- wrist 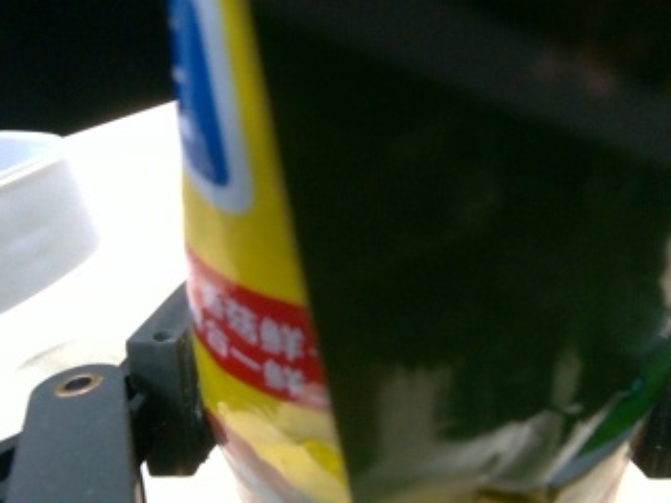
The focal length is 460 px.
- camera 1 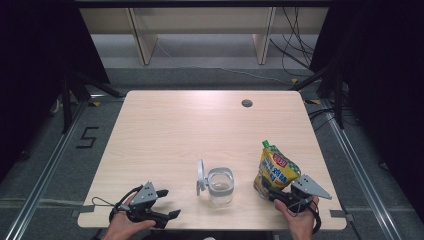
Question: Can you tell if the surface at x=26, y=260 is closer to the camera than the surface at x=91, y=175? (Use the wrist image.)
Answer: yes

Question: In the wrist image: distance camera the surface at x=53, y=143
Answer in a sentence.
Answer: From the lens, the surface at x=53, y=143 is about 0.172 m away.

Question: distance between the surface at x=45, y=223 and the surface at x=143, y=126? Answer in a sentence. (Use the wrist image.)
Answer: The distance of the surface at x=45, y=223 from the surface at x=143, y=126 is about 0.429 m.

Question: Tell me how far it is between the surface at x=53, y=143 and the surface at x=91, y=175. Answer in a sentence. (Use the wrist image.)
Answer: The actual distance between the surface at x=53, y=143 and the surface at x=91, y=175 is close to 0.267 m.

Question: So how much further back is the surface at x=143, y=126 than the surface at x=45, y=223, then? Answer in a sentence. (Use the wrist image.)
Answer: Along the optical axis, the surface at x=143, y=126 lies beyond the surface at x=45, y=223 by 0.386 m.

